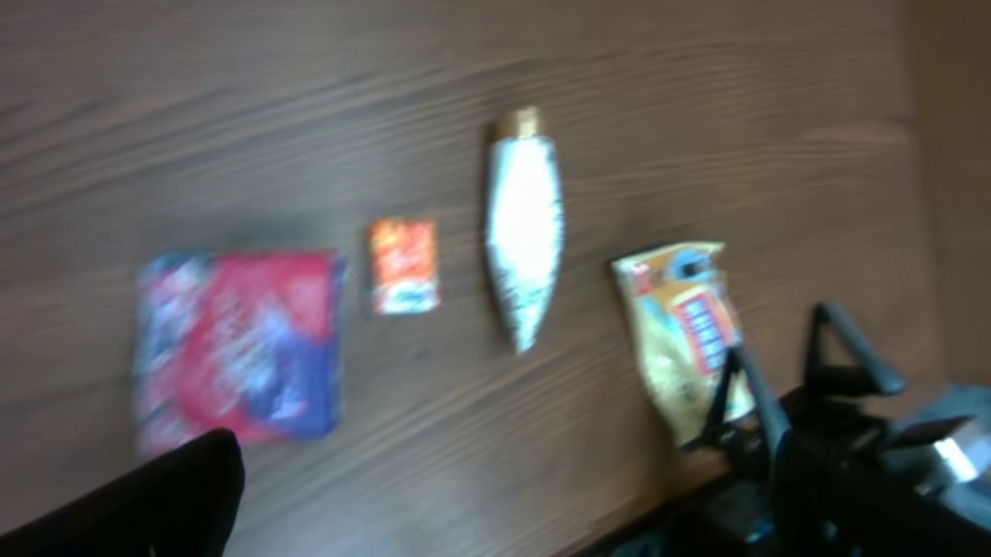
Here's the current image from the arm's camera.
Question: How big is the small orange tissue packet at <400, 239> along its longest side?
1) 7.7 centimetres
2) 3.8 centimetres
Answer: 1)

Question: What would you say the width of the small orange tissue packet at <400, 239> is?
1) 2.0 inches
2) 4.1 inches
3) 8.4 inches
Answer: 1)

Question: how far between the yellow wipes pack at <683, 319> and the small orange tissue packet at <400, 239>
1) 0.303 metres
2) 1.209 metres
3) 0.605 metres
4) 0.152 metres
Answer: 1)

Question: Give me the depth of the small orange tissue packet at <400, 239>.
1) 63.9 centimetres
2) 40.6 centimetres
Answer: 2)

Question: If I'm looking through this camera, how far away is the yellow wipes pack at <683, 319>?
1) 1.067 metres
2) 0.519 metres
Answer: 2)

